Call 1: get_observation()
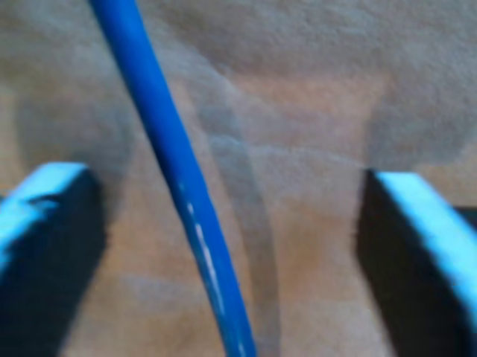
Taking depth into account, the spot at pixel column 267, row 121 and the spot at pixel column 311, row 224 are 2 in apart.
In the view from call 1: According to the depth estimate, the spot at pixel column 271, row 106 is 6 in from the camera.
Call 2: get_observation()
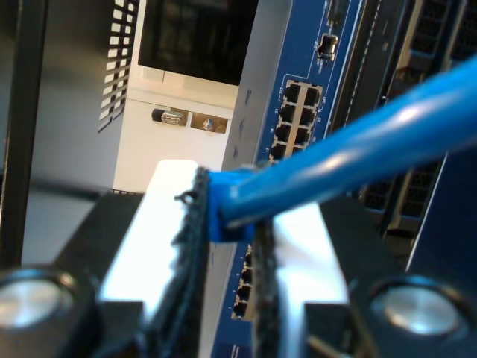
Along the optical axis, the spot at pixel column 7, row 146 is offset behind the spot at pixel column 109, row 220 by 8 in.
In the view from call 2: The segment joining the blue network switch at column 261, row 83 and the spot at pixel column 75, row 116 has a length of 7 in.
